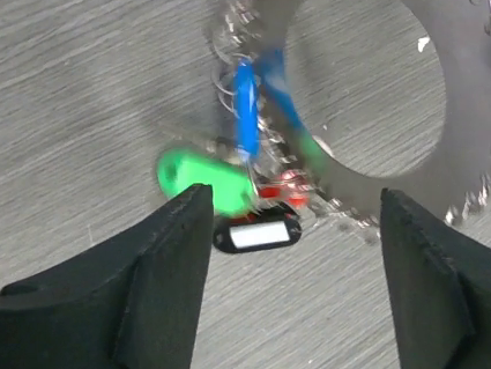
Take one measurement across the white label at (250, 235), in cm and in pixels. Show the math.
Real size ≈ 2.8 cm
Endpoints: (231, 238), (286, 230)
Apparent size = sqrt((286 - 231)^2 + (238 - 230)^2) = 56 px
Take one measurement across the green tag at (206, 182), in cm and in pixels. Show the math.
Real size ≈ 5.2 cm
Endpoints: (157, 166), (255, 198)
Apparent size = sqrt((255 - 157)^2 + (198 - 166)^2) = 103 px
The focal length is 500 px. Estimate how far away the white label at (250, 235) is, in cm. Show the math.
Distance = focal length * real size / apparent size = 500 * 2.8 / 56 = 25.0 cm
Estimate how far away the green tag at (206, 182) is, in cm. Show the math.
Distance = focal length * real size / apparent size = 500 * 5.2 / 103 = 25.2 cm
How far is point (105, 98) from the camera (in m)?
0.240
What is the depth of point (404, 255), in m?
0.105
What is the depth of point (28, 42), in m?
0.225
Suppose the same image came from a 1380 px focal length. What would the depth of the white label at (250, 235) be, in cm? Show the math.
Distance = focal length * real size / apparent size = 1380 * 2.8 / 56 = 69.0 cm
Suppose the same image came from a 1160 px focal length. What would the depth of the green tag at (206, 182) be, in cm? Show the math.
Distance = focal length * real size / apparent size = 1160 * 5.2 / 103 = 58.6 cm
